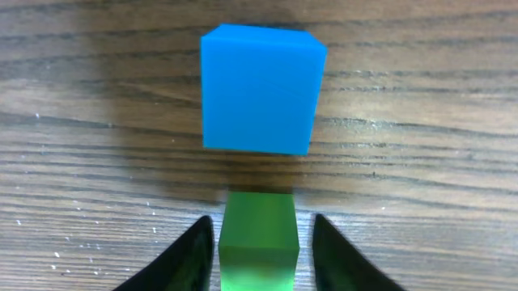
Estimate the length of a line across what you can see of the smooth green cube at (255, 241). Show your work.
True size: about 2.5 cm
Edges: (219, 241), (298, 241)
Apparent size = 298 - 219 = 79 px
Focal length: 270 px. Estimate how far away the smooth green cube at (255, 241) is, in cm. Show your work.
Distance = focal length * true size / apparent size = 270 * 2.5 / 79 = 8.5 cm
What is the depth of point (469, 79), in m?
0.083
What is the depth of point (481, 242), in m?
0.117
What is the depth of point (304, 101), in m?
0.062
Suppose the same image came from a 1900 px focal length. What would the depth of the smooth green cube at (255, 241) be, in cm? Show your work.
Distance = focal length * true size / apparent size = 1900 * 2.5 / 79 = 60.1 cm
